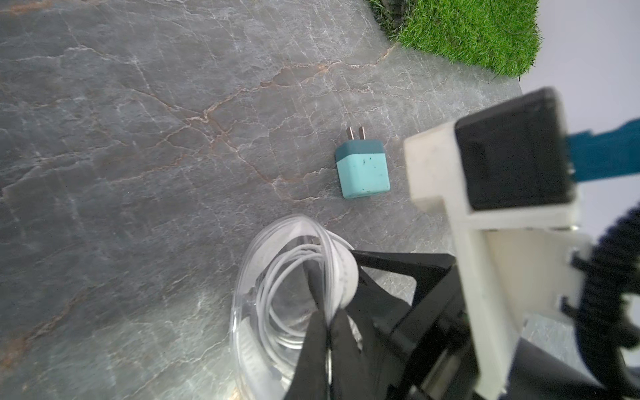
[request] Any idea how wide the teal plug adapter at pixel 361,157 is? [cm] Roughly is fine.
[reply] The teal plug adapter at pixel 361,157: about 4 cm.
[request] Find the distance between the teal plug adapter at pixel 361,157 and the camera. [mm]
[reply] Roughly 192 mm from the viewpoint.
